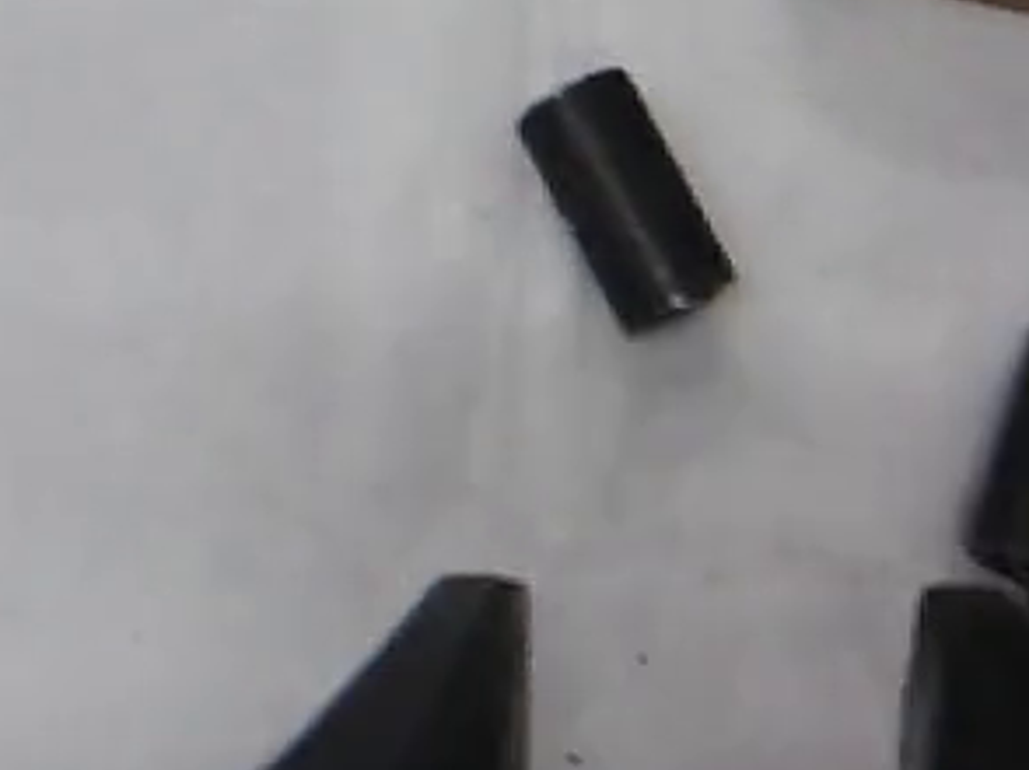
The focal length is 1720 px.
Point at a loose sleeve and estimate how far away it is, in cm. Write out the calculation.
Location: (624, 201)
Endpoints: (565, 89), (686, 314)
Span in the image = √((686 − 565)² + (314 − 89)²) = 255 px
True span ≈ 3.6 cm
Depth = focal length × true span / span in the image = 1720 × 3.6 / 255 = 24.3 cm
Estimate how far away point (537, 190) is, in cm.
24.8
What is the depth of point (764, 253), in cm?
25.4
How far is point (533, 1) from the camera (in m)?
0.26
